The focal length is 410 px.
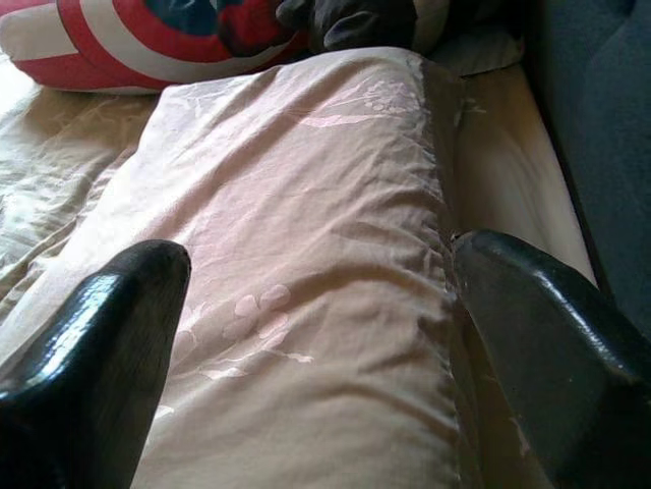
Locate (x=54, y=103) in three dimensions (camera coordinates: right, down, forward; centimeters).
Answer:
(-53.4, -27.1, 81.5)

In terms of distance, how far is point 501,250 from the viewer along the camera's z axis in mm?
84

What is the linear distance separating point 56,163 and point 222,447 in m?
0.65

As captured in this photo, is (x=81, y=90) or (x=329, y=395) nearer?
(x=329, y=395)

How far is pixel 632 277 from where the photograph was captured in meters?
0.30

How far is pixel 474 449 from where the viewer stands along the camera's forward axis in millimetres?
227

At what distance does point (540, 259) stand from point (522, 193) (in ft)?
1.44

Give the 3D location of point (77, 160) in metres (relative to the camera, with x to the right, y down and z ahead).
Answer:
(-0.403, -0.130, 0.673)

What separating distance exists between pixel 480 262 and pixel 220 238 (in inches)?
10.38

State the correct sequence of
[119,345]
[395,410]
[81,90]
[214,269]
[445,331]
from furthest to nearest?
[81,90] > [214,269] > [445,331] > [395,410] > [119,345]

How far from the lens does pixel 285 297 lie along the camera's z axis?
0.878ft

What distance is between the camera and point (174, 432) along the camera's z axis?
22.3 cm

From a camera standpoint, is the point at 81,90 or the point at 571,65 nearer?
the point at 571,65

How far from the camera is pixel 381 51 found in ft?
1.53

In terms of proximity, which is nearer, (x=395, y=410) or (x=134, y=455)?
(x=134, y=455)

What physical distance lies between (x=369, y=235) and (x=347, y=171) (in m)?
0.08

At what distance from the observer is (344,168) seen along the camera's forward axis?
348 millimetres

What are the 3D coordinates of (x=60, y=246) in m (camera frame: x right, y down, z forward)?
(-0.348, 0.008, 0.542)

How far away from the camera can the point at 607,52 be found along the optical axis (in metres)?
0.34

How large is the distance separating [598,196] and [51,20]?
803mm

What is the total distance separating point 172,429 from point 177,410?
11 mm

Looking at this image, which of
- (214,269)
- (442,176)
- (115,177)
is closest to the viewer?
(214,269)

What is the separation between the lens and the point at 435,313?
0.25 meters
